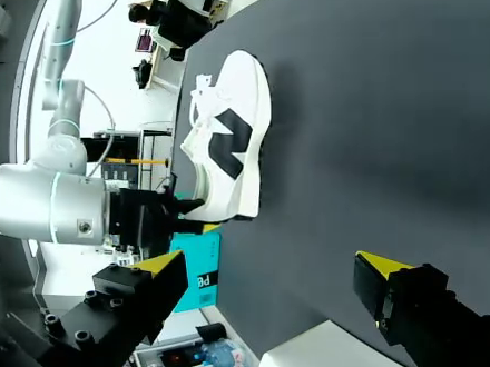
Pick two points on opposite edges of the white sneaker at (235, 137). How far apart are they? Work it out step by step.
Real size ~ 11.5 cm
Endpoints: (190, 131), (262, 141)
Apparent size = sqrt((262 - 190)**2 + (141 - 131)**2) = 73 px
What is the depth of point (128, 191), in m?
0.279
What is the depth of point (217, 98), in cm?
34.6
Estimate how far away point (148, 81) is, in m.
2.443
